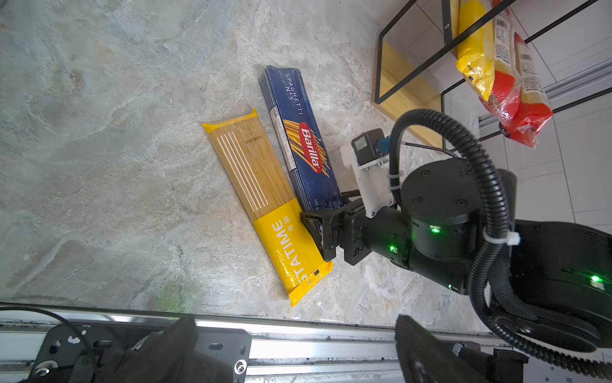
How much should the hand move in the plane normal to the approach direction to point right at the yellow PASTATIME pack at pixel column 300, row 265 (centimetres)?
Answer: You'd move 0.4 cm to the right and 13.4 cm down.
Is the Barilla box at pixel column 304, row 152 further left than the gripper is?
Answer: No.
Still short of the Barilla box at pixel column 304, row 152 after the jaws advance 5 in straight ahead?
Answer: Yes.
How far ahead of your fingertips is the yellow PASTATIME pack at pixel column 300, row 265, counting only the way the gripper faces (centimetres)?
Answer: About 17.8 cm, forward only.
